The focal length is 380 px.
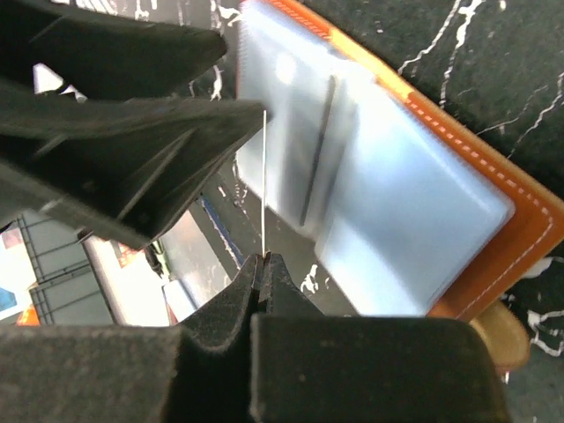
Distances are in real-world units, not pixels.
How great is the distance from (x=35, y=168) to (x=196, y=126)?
0.059 meters

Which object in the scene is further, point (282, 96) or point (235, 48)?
point (235, 48)

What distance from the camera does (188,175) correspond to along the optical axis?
17.3 centimetres

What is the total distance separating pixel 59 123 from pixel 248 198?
16.0 cm

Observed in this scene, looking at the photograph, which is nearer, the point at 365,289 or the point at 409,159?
the point at 409,159

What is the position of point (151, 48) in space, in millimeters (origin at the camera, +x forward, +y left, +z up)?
(191, 65, 82)

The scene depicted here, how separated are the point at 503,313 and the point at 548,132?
0.190ft

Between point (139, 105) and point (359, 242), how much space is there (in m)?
0.100

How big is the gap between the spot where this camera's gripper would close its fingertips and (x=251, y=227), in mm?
146

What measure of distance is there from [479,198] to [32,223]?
276.1cm

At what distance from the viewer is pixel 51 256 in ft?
7.437

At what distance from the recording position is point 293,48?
0.143 m

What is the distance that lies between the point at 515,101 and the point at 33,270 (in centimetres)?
261.4

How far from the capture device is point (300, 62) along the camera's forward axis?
143mm

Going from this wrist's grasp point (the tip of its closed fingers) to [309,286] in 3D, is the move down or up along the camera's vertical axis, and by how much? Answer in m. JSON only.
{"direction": "down", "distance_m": 0.028}

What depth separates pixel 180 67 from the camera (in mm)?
204

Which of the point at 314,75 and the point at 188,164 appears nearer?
the point at 314,75

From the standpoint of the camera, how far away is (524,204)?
0.311 feet

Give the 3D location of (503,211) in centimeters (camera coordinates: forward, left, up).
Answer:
(9.5, -5.6, 0.0)

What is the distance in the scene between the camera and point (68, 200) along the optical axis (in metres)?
0.136

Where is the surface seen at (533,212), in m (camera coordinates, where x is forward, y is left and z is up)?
(0.094, -0.062, 0.000)

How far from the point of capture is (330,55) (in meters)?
0.133

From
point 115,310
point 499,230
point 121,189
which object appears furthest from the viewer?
point 115,310

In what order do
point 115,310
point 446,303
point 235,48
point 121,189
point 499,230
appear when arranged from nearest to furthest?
point 499,230 → point 446,303 → point 121,189 → point 235,48 → point 115,310

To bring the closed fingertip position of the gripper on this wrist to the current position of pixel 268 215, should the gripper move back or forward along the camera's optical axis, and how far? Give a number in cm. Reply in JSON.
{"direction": "forward", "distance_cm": 10.4}

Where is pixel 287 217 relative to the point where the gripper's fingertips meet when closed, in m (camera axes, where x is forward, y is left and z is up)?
(0.050, -0.010, 0.016)

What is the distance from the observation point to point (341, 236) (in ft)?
0.544
